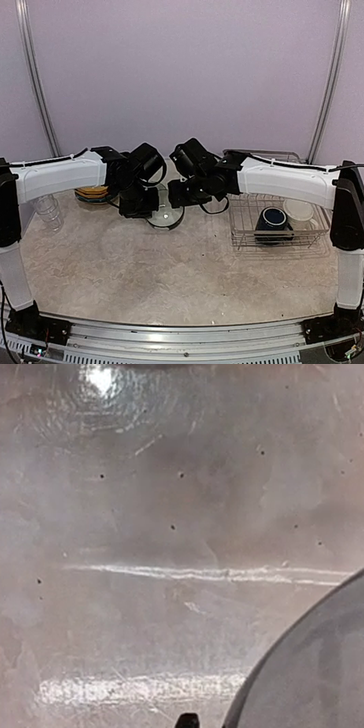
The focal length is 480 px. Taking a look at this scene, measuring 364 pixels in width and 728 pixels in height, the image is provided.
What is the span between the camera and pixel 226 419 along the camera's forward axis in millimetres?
182

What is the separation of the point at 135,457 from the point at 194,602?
63 millimetres

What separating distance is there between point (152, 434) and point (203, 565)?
2.19 inches

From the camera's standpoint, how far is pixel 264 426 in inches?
7.22

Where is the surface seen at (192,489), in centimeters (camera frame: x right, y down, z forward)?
(0.4, -2.2, 18.7)

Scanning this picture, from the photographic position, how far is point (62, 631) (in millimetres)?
195

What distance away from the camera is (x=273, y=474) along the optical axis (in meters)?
0.188

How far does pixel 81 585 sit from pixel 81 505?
0.105 ft

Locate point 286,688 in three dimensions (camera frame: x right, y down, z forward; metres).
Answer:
(0.016, 0.023, 0.073)

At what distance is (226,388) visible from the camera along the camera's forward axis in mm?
179

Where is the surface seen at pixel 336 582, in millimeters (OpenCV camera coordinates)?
(66, 16, 201)

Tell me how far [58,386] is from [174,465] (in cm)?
5.5

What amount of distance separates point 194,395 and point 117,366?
3.2 cm

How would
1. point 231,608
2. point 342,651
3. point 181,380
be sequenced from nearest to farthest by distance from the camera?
1. point 342,651
2. point 181,380
3. point 231,608

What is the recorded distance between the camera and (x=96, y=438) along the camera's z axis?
0.589 feet

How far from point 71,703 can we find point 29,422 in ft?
0.393

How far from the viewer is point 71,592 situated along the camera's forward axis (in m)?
0.192

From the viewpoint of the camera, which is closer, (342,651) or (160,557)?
(342,651)

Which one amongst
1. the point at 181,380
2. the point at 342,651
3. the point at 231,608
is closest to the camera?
the point at 342,651

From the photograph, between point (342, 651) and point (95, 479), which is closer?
point (342, 651)

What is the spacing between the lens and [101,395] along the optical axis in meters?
0.176

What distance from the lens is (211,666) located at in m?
0.204

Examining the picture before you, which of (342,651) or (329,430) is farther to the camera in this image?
(329,430)
